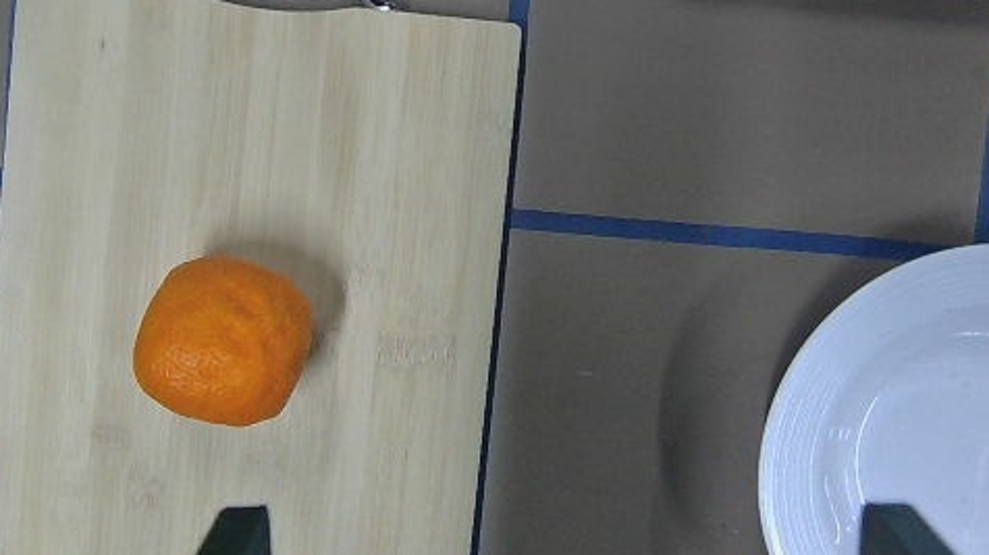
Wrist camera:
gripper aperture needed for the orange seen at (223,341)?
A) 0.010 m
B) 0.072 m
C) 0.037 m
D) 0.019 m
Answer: B)
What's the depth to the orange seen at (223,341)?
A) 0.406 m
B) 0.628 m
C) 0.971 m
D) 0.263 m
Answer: A)
